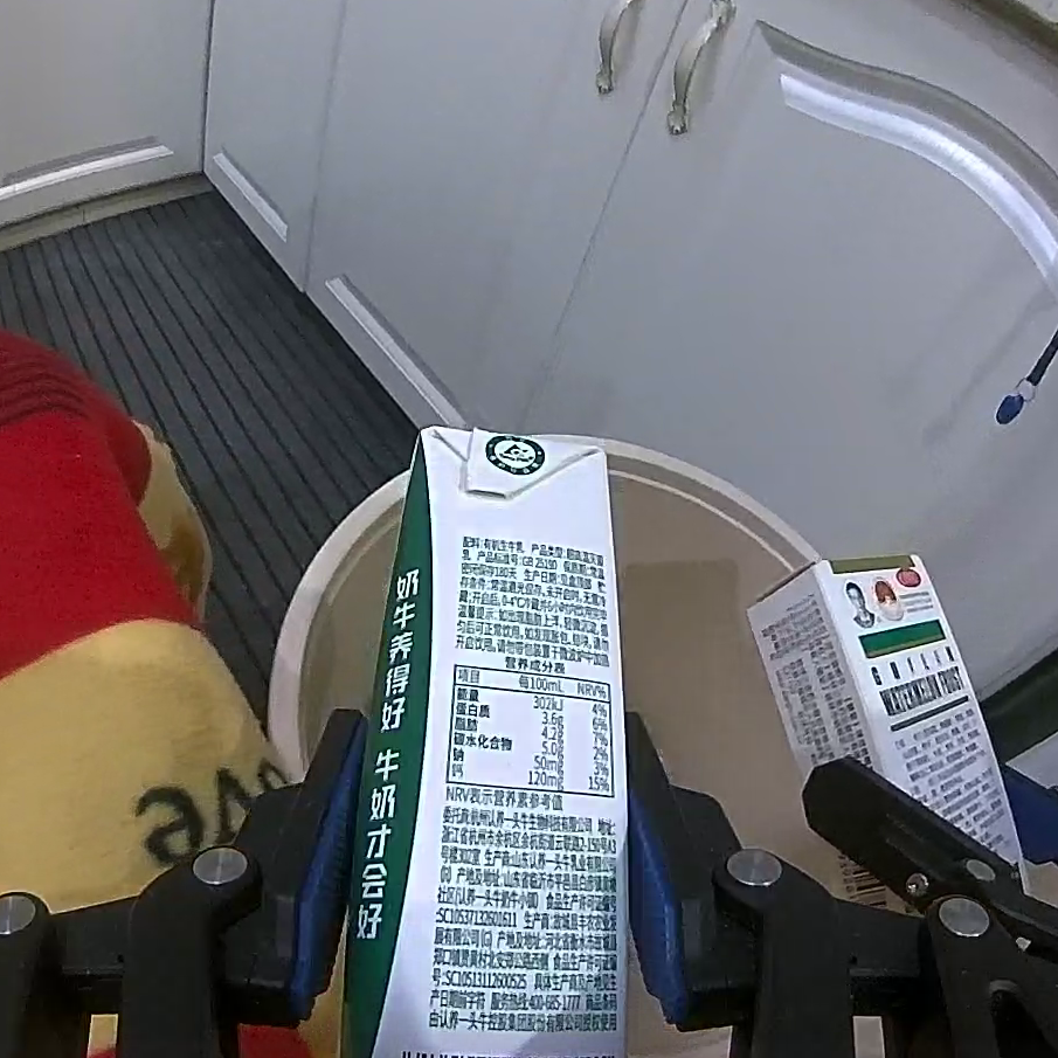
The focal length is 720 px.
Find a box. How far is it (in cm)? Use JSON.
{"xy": [484, 924], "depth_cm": 8.2}
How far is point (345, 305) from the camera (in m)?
0.872
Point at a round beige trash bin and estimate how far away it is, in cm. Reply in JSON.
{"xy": [699, 550], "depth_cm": 34.8}
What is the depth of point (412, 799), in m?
0.089
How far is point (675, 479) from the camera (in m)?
0.332
